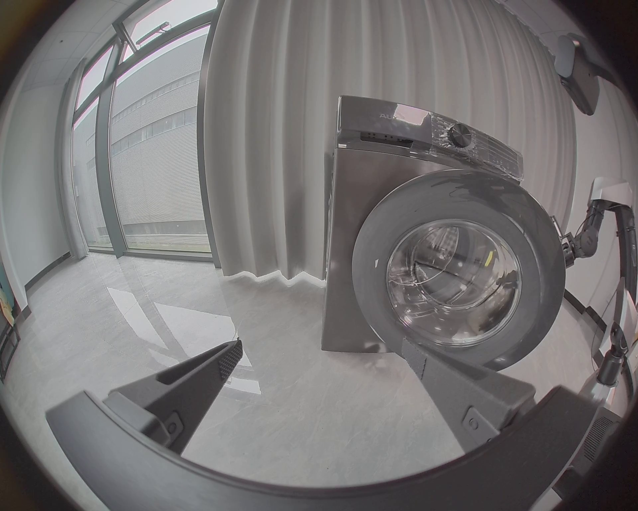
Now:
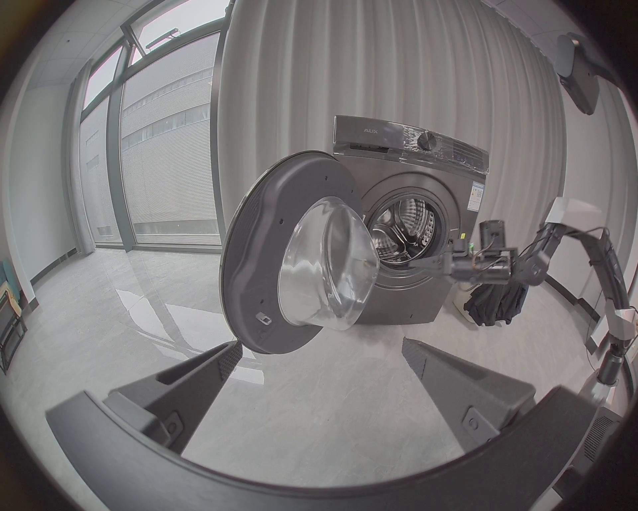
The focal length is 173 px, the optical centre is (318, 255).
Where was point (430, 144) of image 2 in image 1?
[466, 140]
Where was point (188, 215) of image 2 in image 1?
[177, 219]
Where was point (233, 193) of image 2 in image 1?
[221, 194]
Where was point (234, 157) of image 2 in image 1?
[221, 156]
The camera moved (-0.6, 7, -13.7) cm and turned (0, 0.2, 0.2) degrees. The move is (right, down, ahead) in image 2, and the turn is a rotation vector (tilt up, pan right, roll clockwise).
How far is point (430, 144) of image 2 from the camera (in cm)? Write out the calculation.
Same point in image 1: (466, 140)
Lens distortion: too large to triangulate
Depth by eye ≈ 41.8 cm
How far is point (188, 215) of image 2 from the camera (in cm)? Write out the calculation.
Same point in image 1: (177, 219)
Lens distortion: too large to triangulate
Depth by eye ≈ 128.5 cm
